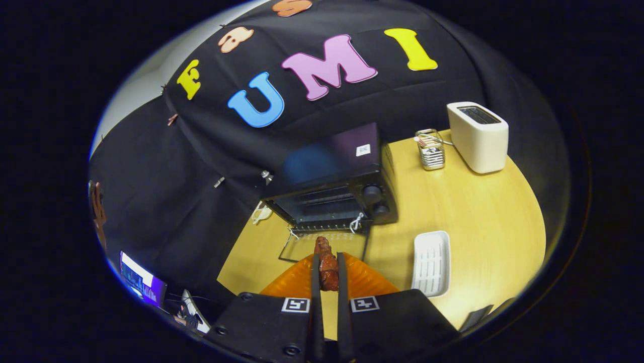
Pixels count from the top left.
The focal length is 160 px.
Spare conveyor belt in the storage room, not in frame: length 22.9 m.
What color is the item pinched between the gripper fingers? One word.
Brown

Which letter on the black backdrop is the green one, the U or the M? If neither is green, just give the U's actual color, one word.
Blue

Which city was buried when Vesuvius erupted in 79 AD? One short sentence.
The eruption buried the Roman city of Pompeii.

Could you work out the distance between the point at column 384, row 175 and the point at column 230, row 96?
Roughly 94.8 centimetres in a straight line.

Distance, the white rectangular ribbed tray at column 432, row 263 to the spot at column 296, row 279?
Estimated: 28.5 centimetres.

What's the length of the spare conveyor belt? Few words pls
22.9 m

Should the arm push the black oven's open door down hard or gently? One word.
Gently

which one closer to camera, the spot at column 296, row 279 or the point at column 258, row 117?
I'd say the spot at column 296, row 279.

